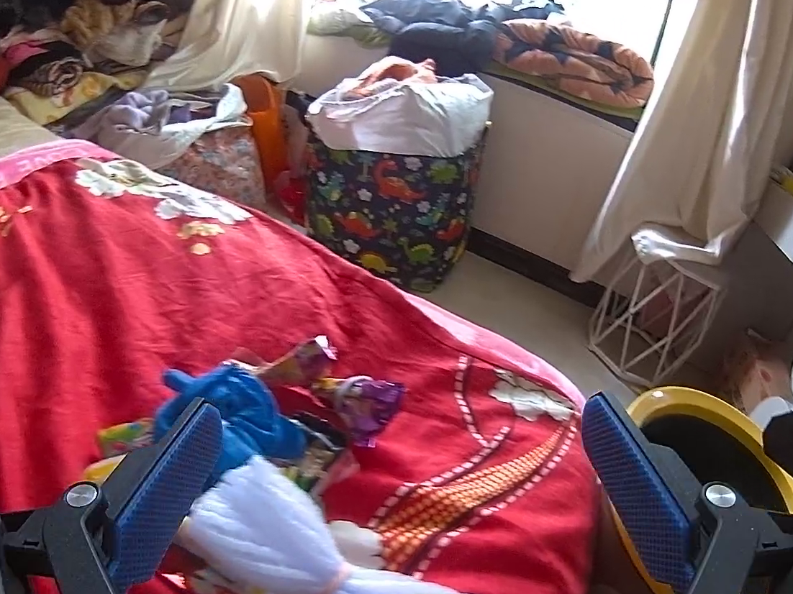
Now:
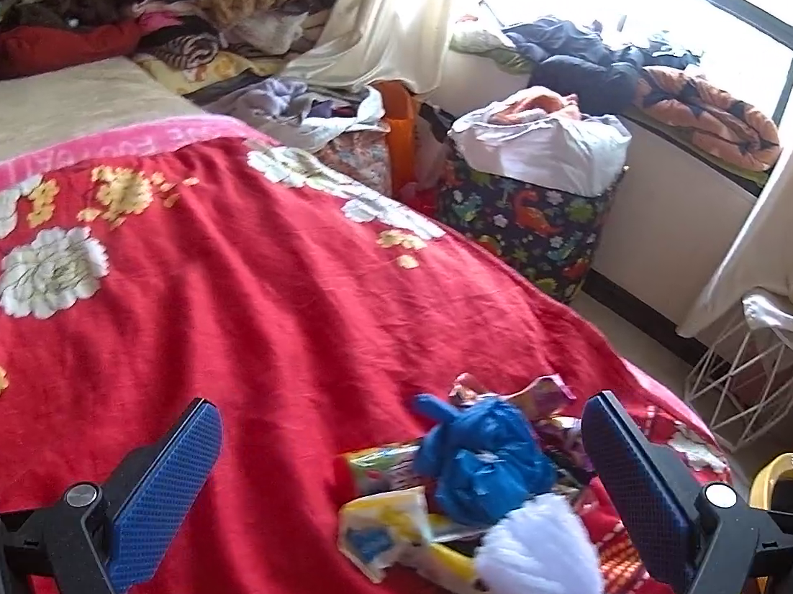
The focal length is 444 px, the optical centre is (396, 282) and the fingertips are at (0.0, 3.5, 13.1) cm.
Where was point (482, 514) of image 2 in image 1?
[210, 479]
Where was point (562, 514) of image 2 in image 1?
[268, 476]
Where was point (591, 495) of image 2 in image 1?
[351, 457]
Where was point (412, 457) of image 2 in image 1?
[152, 428]
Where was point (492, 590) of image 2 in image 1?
[205, 553]
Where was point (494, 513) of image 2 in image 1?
[217, 478]
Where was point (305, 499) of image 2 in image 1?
[66, 472]
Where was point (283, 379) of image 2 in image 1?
[61, 371]
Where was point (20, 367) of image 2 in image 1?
out of view
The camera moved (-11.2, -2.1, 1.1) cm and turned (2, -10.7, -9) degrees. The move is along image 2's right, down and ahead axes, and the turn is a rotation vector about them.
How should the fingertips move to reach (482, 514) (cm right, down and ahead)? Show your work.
Same point in image 1: (210, 479)
Lens distortion: too large to triangulate
Depth by eye ~ 19.2 cm
Right of the camera ~ 4.2 cm
Down from the camera ~ 11.3 cm
Offset = (right, down, depth) - fingertips = (4.2, 11.3, 19.2) - (0.0, 3.5, 13.1) = (4.2, 7.8, 6.1) cm
Between the fingers? no
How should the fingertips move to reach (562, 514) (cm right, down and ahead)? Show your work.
Same point in image 1: (268, 476)
Lens distortion: too large to triangulate
Depth by eye ~ 17.2 cm
Right of the camera ~ 7.6 cm
Down from the camera ~ 10.6 cm
Offset = (right, down, depth) - fingertips = (7.6, 10.6, 17.2) - (0.0, 3.5, 13.1) = (7.6, 7.1, 4.1) cm
Between the fingers? no
